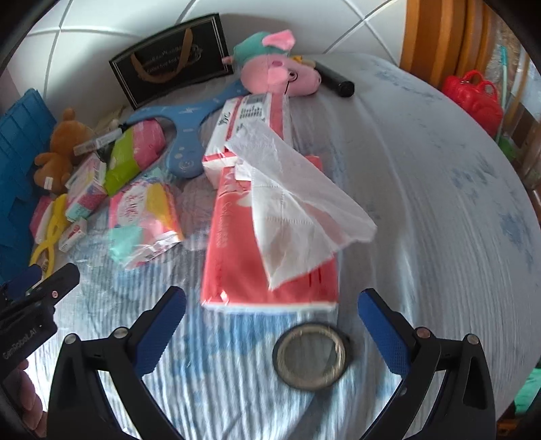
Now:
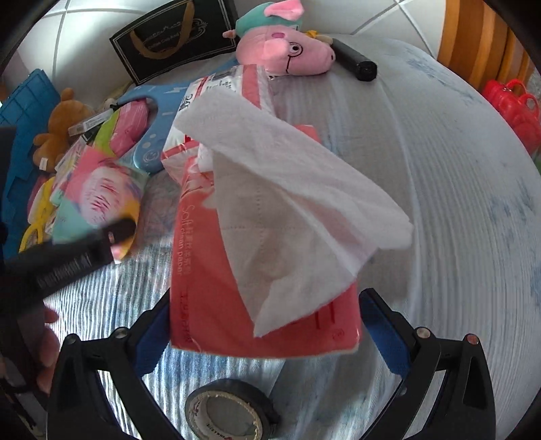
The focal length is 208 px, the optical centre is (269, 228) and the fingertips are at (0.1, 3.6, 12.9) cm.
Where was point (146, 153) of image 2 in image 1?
[181, 162]
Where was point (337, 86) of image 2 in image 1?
[326, 103]
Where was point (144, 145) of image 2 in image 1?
[176, 156]
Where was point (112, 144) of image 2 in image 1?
[137, 157]
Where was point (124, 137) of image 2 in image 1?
[149, 150]
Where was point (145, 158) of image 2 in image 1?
[181, 166]
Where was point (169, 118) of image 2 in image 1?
[192, 134]
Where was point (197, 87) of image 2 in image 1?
[234, 107]
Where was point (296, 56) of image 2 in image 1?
[293, 81]
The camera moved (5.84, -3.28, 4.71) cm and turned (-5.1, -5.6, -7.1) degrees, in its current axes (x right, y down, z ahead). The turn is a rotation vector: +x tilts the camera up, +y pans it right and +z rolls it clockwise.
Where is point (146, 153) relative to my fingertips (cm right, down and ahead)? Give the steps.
Same point in image 1: (181, 162)
Lens distortion: too large to triangulate
Estimated depth ≈ 18.7 cm
Right of the camera ≈ -13.4 cm
Down from the camera ≈ -8.1 cm
Offset = (right, down, depth) - fingertips = (-13.4, -8.1, 18.7) - (0.1, 3.6, 12.9) = (-13.5, -11.7, 5.8) cm
Between the fingers? no
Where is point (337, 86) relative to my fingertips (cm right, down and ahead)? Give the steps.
Same point in image 1: (326, 103)
Lens distortion: noticeable, but triangulation still works here
Without the rotation = (326, 103) rotated by (5.1, 5.6, 7.1) degrees = (371, 81)
Parallax in x = 371 - 337 = 34 px
Pixels from centre = 371 - 269 = 102 px
Depth = (focal length * move right - pixels from centre * move ahead) / parallax = (208 * 5.84 - 102 * 4.71) / 34 = (1214.72 - 480.42) / 34 = 734.3 / 34 = 21.6 cm
Right of the camera ≈ 9.0 cm
Down from the camera ≈ -18.7 cm
Offset = (right, down, depth) - fingertips = (9.0, -18.7, 21.6) - (0.1, 3.6, 12.9) = (8.9, -22.3, 8.7) cm
Between the fingers? no
